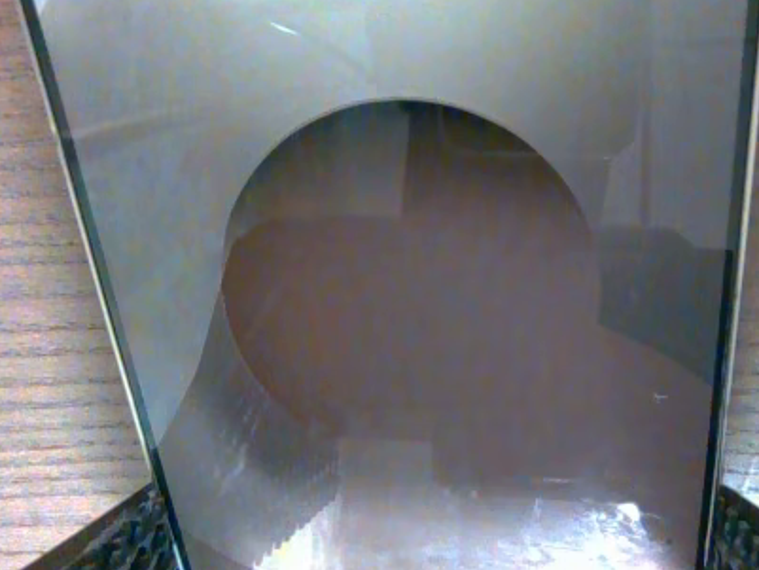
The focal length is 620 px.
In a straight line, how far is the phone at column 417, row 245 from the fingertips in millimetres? 44
